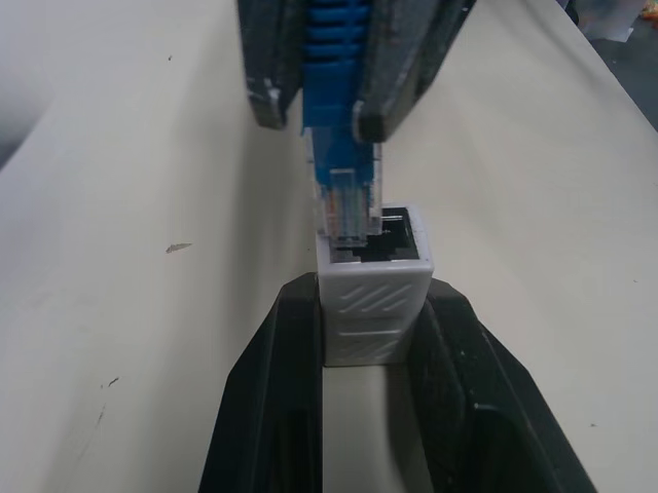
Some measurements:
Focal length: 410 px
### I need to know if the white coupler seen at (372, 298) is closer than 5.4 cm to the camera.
No

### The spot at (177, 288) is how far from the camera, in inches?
I'd estimate 4 in.

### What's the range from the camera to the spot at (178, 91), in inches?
It's roughly 7 in from the lens.

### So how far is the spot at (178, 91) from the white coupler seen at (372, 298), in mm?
Roughly 141 mm.

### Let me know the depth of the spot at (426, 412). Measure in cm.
About 7 cm from the camera.

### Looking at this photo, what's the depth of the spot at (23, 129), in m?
It's about 0.15 m away.

